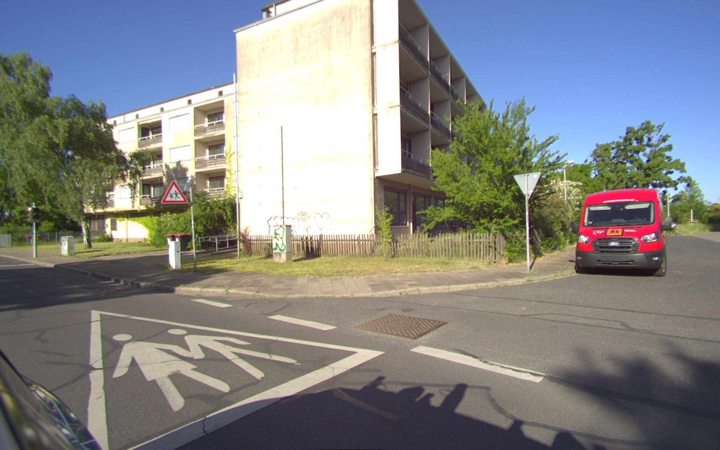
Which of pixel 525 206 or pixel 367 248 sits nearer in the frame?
pixel 525 206

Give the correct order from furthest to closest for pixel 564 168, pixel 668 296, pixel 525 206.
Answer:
pixel 525 206 > pixel 564 168 > pixel 668 296

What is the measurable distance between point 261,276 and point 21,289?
6.67m

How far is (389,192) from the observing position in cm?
1867

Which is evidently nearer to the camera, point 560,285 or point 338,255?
point 560,285

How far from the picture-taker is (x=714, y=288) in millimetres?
7771

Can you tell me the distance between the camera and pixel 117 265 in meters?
16.4

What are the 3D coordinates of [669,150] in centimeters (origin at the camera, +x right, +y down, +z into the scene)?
(3145, -716, 3740)

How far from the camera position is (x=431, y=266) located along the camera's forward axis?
37.9 feet

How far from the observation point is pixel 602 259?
9.96 m

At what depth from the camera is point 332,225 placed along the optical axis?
1791cm

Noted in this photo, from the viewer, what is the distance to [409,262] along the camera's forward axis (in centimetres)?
1267

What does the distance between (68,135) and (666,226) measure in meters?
29.3

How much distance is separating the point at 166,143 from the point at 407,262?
30.7 metres

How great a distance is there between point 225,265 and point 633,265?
12704 mm

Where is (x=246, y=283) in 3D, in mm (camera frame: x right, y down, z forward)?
(-2864, 1536, 9910)

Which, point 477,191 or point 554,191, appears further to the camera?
point 554,191

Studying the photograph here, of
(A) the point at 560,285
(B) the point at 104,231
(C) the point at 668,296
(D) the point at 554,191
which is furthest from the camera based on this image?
(B) the point at 104,231

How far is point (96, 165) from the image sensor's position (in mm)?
23497

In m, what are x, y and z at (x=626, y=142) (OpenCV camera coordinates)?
(26.69, -7.76, 36.72)

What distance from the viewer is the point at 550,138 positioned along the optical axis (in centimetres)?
1161

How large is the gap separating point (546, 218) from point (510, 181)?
5439mm

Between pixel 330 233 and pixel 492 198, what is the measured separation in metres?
8.39
